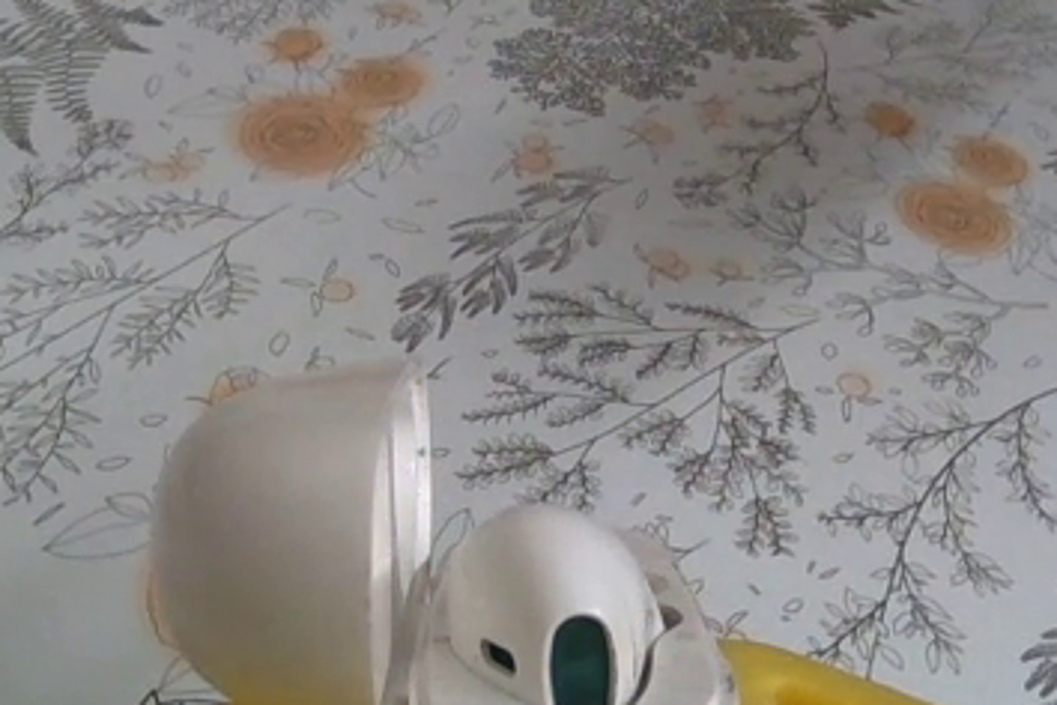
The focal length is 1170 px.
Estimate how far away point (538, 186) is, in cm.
37.9
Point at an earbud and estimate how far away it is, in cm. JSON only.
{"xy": [550, 607], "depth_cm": 6.6}
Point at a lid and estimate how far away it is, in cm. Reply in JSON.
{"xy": [297, 494], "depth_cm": 6.5}
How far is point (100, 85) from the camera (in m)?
0.397
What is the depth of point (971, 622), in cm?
27.3
